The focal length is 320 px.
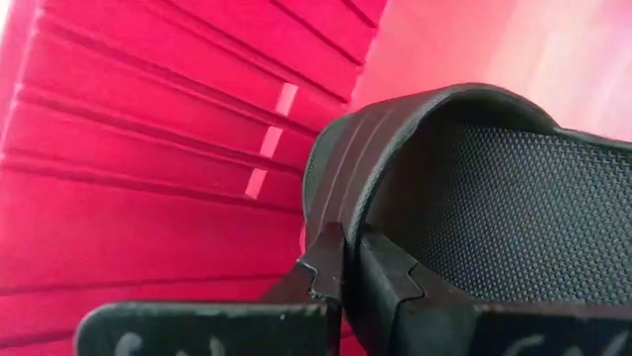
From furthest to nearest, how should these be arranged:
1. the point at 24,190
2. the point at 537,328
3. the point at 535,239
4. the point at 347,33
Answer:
the point at 347,33, the point at 24,190, the point at 535,239, the point at 537,328

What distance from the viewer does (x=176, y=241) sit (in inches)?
7.72

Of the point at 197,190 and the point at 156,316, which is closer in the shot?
the point at 156,316

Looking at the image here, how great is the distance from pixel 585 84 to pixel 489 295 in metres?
0.135

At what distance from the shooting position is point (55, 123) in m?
0.148

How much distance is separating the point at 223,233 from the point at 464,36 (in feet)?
0.707

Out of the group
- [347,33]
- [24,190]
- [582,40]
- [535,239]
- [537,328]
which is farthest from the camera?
[347,33]

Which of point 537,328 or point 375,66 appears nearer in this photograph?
point 537,328

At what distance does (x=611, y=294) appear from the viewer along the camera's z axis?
107mm

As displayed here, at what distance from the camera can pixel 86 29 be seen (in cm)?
14.5

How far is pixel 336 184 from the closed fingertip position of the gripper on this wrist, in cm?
2.4

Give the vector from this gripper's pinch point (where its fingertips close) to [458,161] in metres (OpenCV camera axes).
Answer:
(0.049, -0.027, 0.026)

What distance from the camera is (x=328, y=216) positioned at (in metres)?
0.118

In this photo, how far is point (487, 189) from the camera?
13.0cm

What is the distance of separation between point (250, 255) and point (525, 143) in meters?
0.185

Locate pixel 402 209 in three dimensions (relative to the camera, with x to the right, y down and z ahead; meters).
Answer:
(0.038, 0.013, 0.145)

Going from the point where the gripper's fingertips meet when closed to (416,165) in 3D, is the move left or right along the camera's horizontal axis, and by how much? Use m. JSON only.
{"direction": "right", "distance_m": 0.033}

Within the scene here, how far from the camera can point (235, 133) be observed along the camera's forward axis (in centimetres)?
20.7

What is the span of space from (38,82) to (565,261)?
0.747 feet

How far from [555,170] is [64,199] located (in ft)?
0.711

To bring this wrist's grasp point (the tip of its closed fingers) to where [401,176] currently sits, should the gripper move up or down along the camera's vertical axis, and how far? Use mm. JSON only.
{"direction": "up", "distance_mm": 21}

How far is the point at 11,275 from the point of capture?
14.5cm

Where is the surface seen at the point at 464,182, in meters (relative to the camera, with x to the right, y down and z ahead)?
(0.062, 0.001, 0.135)

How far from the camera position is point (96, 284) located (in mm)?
170

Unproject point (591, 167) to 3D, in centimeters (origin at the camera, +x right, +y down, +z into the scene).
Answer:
(9.7, -0.5, 11.2)

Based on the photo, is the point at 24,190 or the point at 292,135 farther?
the point at 292,135

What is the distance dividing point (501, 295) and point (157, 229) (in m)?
0.179
